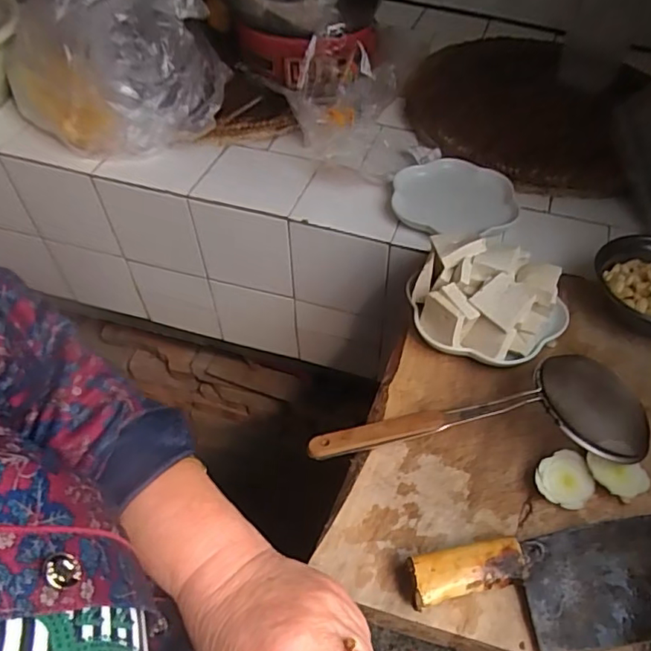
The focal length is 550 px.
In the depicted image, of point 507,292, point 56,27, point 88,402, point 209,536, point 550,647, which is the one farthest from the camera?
point 56,27

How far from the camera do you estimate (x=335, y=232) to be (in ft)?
2.71

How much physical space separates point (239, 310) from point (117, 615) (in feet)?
2.64

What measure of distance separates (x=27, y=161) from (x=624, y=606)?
968mm

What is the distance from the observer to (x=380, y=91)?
99.2cm

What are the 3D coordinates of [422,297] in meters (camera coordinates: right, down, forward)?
(0.116, -0.030, 0.648)

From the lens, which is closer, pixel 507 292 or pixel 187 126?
pixel 507 292

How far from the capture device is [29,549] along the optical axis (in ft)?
0.69

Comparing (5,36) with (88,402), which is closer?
(88,402)

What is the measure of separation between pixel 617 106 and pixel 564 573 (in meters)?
0.90

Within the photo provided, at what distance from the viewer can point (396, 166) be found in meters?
0.93

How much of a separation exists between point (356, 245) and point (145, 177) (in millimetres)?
317

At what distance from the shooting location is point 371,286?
2.885 ft

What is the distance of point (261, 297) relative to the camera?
3.185 feet

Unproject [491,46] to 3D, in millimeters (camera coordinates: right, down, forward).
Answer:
(363, -583, 1260)

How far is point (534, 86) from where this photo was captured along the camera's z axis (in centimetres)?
109.6

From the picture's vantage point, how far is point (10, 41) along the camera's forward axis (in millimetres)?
947

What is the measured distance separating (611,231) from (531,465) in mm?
479

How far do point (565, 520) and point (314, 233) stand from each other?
0.54m

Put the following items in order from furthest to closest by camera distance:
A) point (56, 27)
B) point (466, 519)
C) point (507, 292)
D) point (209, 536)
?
1. point (56, 27)
2. point (507, 292)
3. point (466, 519)
4. point (209, 536)

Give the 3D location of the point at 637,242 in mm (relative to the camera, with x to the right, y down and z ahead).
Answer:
(411, -108, 708)

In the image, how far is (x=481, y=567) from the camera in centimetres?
41.9

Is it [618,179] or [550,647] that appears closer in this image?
[550,647]
